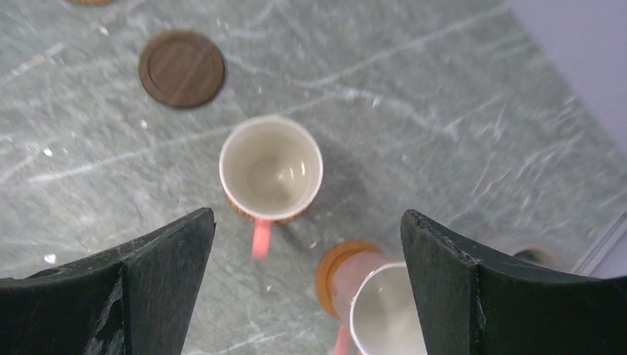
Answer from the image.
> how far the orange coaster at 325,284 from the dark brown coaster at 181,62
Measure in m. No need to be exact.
0.29 meters.
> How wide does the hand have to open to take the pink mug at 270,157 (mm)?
80 millimeters.
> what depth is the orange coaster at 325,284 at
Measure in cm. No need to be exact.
36 centimeters.
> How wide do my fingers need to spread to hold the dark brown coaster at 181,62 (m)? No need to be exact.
0.09 meters.
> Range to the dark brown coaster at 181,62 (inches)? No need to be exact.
14 inches.
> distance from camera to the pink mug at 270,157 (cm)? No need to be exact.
36 centimeters.
